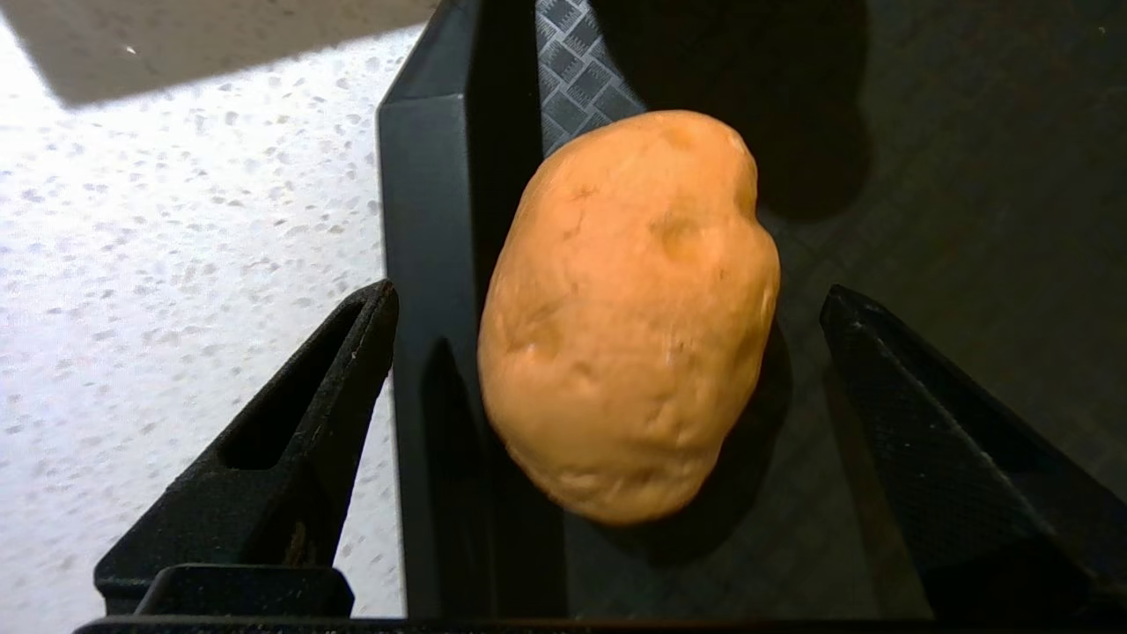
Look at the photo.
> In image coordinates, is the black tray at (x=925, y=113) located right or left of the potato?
Right.
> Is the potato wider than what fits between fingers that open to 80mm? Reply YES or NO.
NO.
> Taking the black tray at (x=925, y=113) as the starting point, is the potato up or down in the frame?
Down.
